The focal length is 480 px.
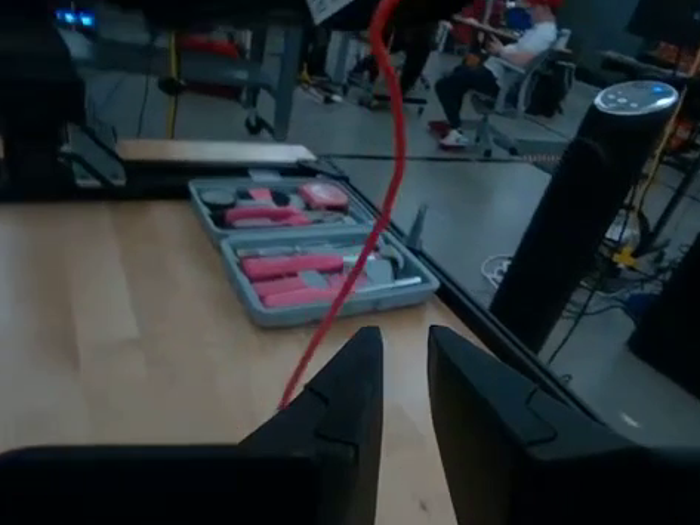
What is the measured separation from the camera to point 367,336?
0.10 meters

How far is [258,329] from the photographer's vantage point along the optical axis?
417 mm

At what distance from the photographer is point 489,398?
0.07 meters

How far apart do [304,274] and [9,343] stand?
24.1 cm

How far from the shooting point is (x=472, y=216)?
275.8cm

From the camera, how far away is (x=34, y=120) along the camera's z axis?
0.48 metres

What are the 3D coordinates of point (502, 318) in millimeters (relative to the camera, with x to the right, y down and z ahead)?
(337, 124, 1052)

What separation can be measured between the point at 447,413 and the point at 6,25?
0.54 metres

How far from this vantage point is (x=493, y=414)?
6.6cm

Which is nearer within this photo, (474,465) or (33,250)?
(474,465)

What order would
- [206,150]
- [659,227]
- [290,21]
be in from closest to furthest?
[290,21], [206,150], [659,227]

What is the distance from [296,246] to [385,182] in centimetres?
241.7

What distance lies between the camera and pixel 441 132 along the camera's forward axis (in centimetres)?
368.8

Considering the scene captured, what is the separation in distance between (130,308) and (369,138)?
128.04 inches

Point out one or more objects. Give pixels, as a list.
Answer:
- wire (354, 262)

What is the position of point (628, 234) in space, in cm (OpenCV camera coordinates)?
(142.1, -14.3, 240.8)

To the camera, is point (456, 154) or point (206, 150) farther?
point (456, 154)

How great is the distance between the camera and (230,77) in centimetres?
286.7
